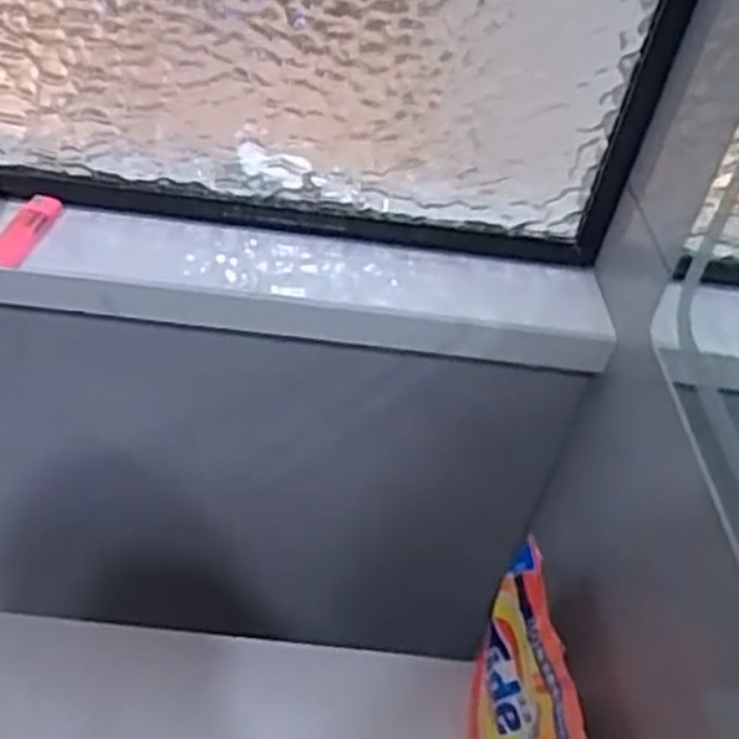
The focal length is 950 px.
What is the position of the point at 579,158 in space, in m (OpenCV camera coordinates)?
(0.150, -0.152, 0.688)

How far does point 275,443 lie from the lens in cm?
75.3

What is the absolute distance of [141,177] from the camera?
2.214 ft

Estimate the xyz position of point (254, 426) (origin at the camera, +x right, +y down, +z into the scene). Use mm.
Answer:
(-91, 44, 739)

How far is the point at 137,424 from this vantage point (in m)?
0.74

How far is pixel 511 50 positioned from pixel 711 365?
0.27m

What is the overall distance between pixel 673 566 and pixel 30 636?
48.3 cm

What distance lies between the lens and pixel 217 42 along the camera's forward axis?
1.995 feet

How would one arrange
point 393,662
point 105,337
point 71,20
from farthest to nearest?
point 393,662
point 105,337
point 71,20

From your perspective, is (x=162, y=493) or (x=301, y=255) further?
(x=162, y=493)

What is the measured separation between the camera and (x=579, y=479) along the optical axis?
0.74 metres

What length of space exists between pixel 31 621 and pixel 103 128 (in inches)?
15.58

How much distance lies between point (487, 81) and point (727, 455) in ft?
1.12

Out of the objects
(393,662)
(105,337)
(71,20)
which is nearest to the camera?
(71,20)

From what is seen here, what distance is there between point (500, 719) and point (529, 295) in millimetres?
303

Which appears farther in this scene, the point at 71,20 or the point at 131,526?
the point at 131,526

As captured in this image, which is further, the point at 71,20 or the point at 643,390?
the point at 643,390

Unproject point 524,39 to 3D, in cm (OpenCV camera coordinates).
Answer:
(10.2, -21.8, 62.6)

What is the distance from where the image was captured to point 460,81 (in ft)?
2.10

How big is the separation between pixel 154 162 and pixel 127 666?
38.9cm

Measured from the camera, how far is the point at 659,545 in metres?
0.65

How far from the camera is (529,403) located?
719mm

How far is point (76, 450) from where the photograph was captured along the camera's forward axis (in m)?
0.75
